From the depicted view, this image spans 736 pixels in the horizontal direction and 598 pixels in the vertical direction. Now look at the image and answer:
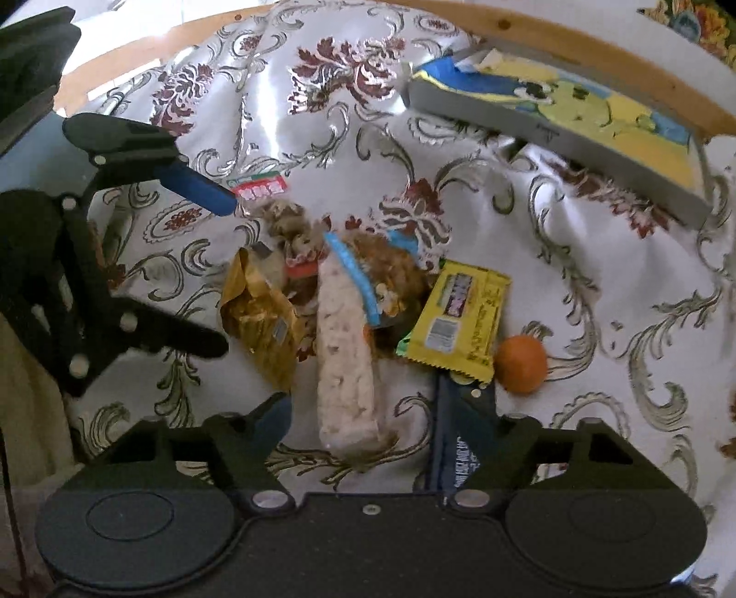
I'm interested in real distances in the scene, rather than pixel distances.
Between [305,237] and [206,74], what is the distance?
0.335m

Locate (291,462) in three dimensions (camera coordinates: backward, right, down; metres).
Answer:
(-0.186, -0.047, 0.085)

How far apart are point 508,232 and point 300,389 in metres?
0.198

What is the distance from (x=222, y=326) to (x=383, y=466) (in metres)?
0.138

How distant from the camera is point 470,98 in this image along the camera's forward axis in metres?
0.291

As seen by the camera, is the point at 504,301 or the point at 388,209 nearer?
the point at 504,301

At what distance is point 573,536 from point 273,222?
11.38 inches

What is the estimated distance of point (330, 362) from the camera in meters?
0.178

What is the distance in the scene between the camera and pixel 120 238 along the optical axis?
26.6cm

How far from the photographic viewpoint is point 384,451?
0.583 feet

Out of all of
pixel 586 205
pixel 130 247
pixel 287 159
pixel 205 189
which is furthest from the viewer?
pixel 287 159

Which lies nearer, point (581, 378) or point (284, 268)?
point (581, 378)

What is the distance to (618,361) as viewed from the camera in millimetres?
207

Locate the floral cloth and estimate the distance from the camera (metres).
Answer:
(597, 284), 0.226 metres

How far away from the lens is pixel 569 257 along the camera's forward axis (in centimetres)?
23.1

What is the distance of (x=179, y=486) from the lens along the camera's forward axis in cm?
5.4

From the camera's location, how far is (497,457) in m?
0.070

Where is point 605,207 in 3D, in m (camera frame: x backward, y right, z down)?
(-0.219, 0.187, -0.088)
